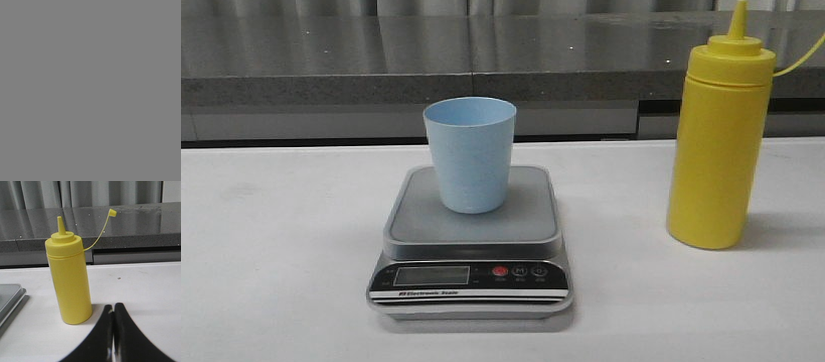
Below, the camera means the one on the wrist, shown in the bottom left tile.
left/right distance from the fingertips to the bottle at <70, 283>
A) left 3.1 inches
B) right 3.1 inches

A

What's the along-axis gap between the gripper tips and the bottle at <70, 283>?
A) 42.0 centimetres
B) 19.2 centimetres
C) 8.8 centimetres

B

